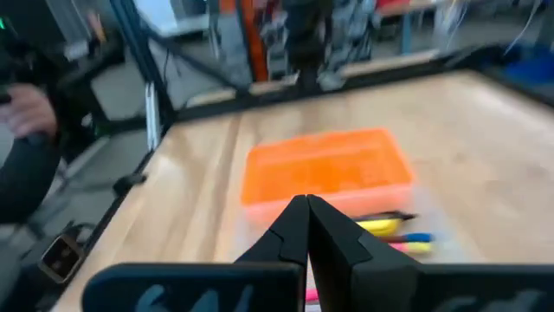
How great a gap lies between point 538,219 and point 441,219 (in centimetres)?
9.1

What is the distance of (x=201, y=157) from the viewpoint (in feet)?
1.752

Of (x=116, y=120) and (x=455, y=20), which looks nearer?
(x=116, y=120)

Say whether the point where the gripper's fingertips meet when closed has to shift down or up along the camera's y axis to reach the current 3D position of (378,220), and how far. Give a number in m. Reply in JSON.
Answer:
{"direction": "down", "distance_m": 0.054}

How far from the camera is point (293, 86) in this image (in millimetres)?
712

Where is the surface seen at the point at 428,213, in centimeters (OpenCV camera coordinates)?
(17.5, 6.6, 32.2)

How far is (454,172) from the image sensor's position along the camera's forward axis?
370mm

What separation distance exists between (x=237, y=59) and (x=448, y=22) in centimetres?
234.3

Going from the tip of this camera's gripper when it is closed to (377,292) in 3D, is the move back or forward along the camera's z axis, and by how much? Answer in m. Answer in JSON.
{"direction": "back", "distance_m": 0.063}

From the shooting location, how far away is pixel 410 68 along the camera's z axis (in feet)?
2.195

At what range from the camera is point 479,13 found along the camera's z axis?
3424 mm

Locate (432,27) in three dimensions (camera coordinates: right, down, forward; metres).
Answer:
(1.813, -1.524, 3.254)

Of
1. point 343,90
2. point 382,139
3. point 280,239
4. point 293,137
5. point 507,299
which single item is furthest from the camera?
point 343,90

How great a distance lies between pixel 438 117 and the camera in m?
0.490

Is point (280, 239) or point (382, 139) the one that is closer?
point (280, 239)

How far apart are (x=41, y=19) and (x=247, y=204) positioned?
2.984 metres

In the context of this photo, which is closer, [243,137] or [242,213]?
[242,213]

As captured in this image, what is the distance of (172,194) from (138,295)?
0.446m

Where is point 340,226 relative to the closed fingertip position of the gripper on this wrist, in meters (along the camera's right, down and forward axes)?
(0.006, 0.000, -0.033)

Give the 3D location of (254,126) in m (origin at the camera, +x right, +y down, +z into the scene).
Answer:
(-0.050, -0.064, 0.601)

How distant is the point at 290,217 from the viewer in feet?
0.268

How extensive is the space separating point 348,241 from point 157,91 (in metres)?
0.683

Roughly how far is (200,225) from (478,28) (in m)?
3.974

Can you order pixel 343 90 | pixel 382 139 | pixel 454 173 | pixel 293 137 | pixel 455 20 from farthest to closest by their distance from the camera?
pixel 455 20 > pixel 343 90 > pixel 293 137 > pixel 382 139 > pixel 454 173

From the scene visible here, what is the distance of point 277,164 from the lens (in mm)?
443

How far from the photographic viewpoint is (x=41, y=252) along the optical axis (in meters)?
0.311

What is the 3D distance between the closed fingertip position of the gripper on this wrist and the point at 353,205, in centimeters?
24.1
